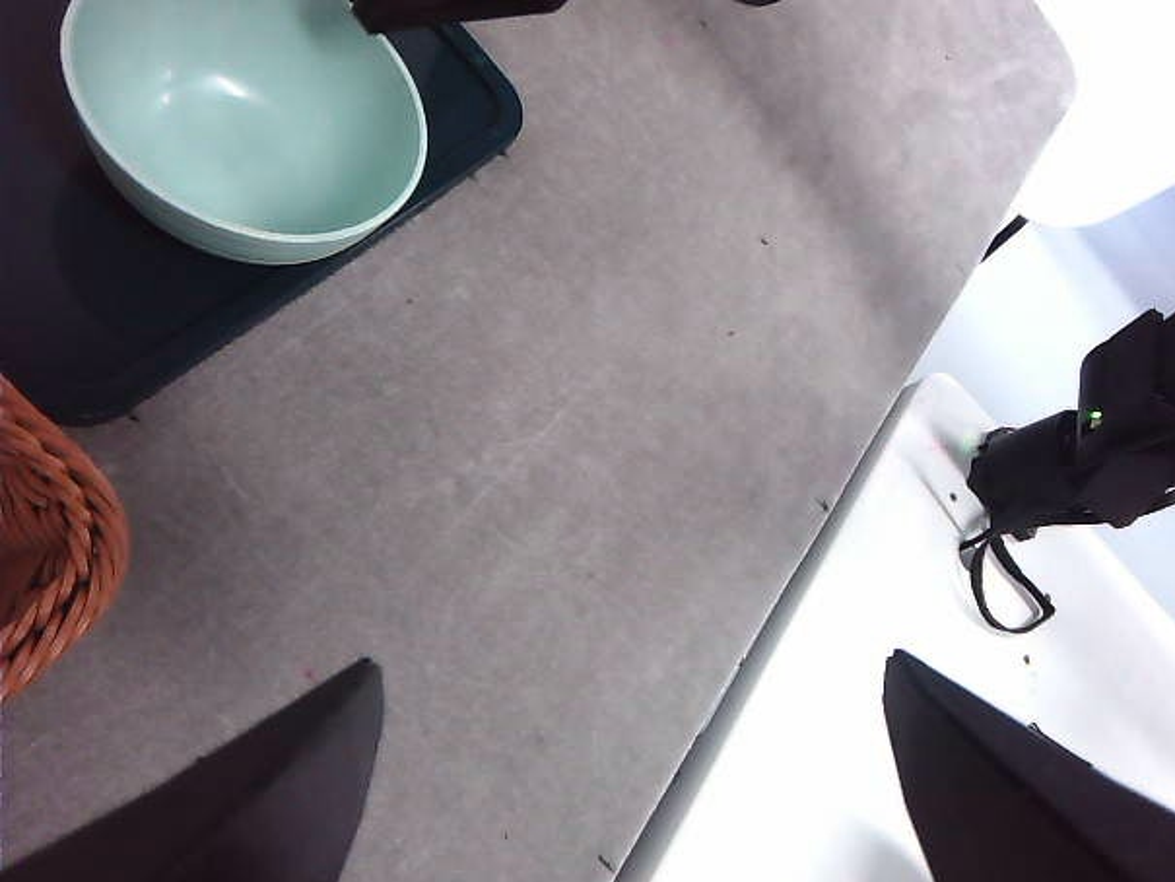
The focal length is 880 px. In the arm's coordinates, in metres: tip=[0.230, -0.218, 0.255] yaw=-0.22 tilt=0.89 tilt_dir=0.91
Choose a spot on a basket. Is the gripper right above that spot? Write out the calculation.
Basket: pixel (63, 515)
Where the gripper would land: (333, 793)
Offset right in the image ≈ -0.093 m
Offset up in the image ≈ 0.066 m
Image right, in the arm's axes = (cos(yaw), sin(yaw)) = (cos(-0.22), sin(-0.22)) = (0.976, -0.218)
Image up, in the arm's axes = (-sin(yaw), cos(yaw)) = (0.218, 0.976)
Move = offset right · image right + offset up · image up = -0.093 · (0.976, -0.218) + 0.066 · (0.218, 0.976) = (-0.076, 0.085) m
New position = tip + move = (0.230, -0.218) + (-0.076, 0.085) = (0.154, -0.133) m
Length of the move = √((-0.076)² + 0.085²) = 0.114 m
Lined up (within 0.02 m)? 0.114 ≥ 0.02, so no
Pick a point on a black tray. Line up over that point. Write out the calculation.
Black tray: pixel (109, 305)
Where the gripper would land: (333, 793)
Offset right in the image ≈ -0.101 m
Offset up in the image ≈ 0.162 m
Image right, in the arm's axes = (cos(yaw), sin(yaw)) = (cos(-0.22), sin(-0.22)) = (0.976, -0.218)
Image up, in the arm's axes = (-sin(yaw), cos(yaw)) = (0.218, 0.976)
Move = offset right · image right + offset up · image up = -0.101 · (0.976, -0.218) + 0.162 · (0.218, 0.976) = (-0.063, 0.180) m
New position = tip + move = (0.230, -0.218) + (-0.063, 0.180) = (0.167, -0.038) m
Length of the move = √((-0.063)² + 0.180²) = 0.191 m
Lined up before moving (within 0.02 m)? 0.191 ≥ 0.02, so no
